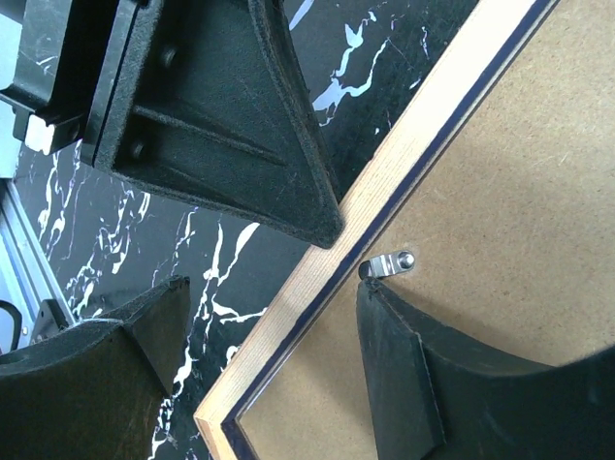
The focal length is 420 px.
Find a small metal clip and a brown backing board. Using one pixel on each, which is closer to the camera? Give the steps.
Small metal clip: at (392, 263), depth ≈ 14.7 cm
Brown backing board: at (546, 223), depth ≈ 11.8 cm
Depths: 11.8 < 14.7
Closer: brown backing board
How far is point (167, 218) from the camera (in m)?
0.262
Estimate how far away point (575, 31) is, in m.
0.115
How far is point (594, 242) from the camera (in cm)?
11.0
